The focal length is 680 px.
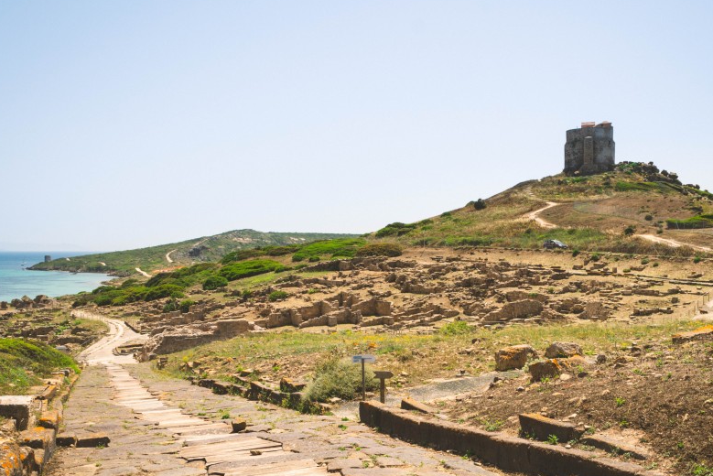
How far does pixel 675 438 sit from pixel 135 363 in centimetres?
2797

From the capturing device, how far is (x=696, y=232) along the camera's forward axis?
56144mm

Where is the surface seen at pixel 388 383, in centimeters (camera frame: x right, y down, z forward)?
(70, 314, 1465)

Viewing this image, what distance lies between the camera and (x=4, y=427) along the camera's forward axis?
808 cm

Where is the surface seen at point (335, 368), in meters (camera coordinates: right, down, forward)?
(-0.45, 2.83, 14.70)

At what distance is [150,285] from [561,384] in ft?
223

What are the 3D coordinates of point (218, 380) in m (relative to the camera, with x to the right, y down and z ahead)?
(-3.80, 3.92, 18.81)

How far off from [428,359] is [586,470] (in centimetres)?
1044

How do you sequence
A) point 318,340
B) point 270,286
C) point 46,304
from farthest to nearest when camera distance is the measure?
point 46,304 > point 270,286 > point 318,340

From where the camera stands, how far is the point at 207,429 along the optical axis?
1132cm

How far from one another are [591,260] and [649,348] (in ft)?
125

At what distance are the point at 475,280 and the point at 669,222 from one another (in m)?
28.6

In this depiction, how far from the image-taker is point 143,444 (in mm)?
9919

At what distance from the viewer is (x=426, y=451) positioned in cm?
928

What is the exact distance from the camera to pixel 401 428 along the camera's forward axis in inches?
408

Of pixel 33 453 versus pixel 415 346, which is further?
pixel 415 346

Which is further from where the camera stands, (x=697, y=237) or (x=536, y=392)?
(x=697, y=237)

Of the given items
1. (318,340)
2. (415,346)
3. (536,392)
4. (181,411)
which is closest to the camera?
(536,392)

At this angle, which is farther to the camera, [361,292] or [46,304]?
[46,304]

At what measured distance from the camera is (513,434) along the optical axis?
8743 millimetres

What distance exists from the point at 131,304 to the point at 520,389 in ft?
184

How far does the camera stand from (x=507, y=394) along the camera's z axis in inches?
422

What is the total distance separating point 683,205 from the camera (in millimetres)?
71956
